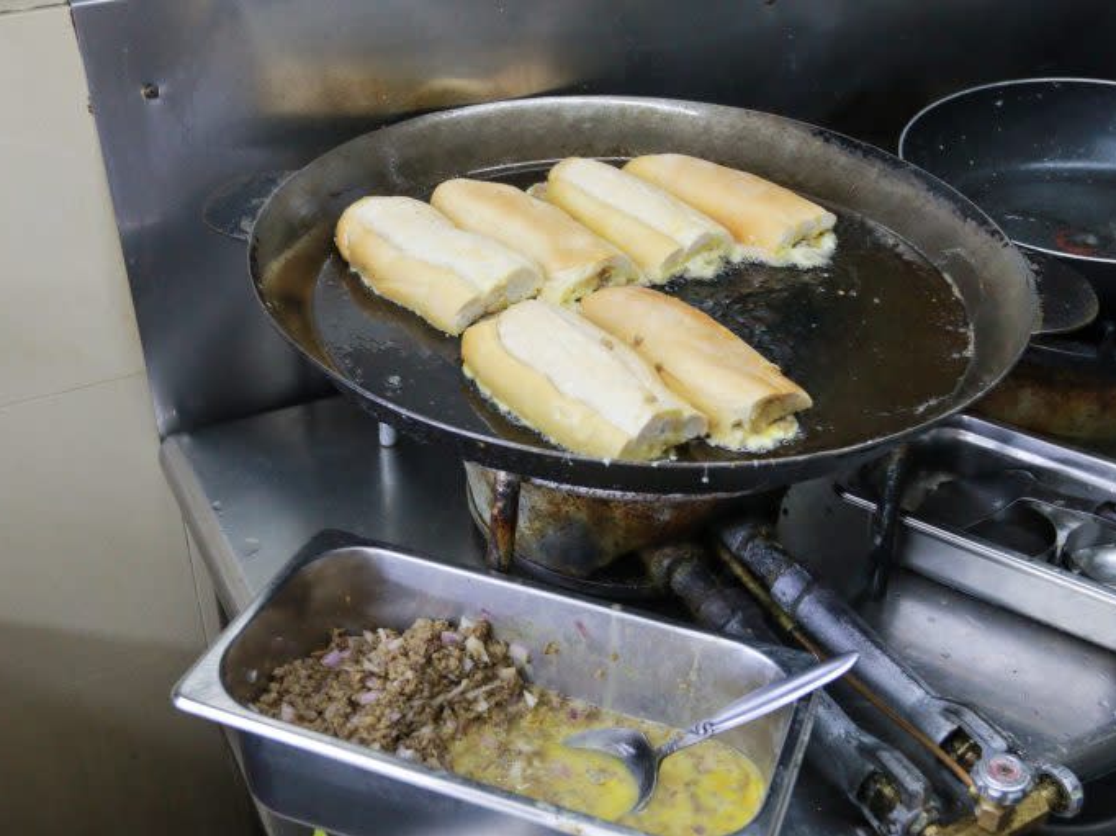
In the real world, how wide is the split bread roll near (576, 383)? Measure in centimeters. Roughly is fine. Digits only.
7
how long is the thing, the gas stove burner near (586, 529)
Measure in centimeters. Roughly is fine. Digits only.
18
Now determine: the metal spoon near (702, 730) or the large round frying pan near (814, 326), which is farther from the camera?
large round frying pan
